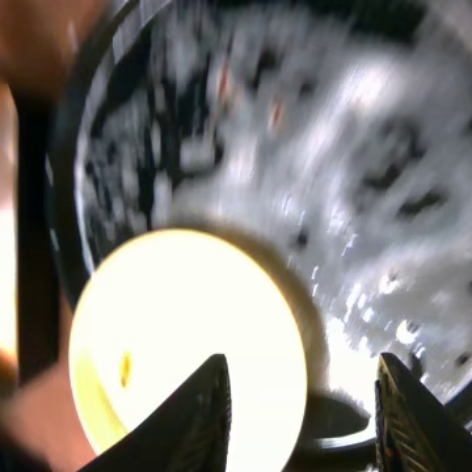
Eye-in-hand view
(1) Along the line the hand is pointing, how far ahead of the fingertips does the pale yellow plate at (184, 302) lie?
Solution: 187 millimeters
(2) How far does the pale yellow plate at (184, 302) sit to either side of the jaws?
Solution: 83 millimeters left
